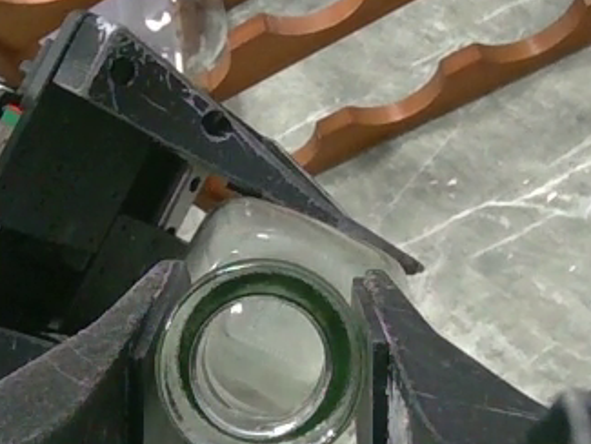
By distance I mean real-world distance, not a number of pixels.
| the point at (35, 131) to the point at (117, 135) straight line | 1.1 inches |
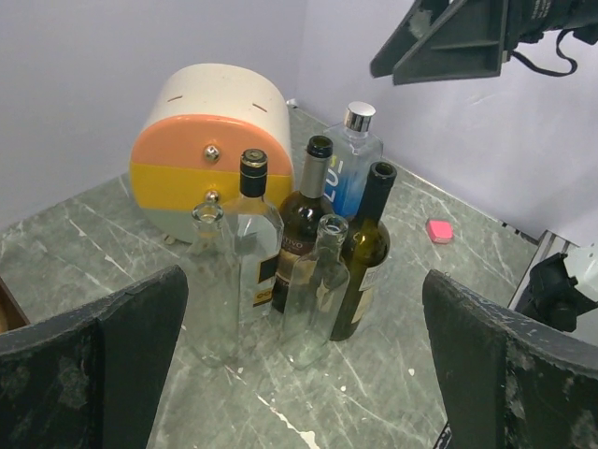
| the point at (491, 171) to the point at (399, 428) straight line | 22.8 inches |
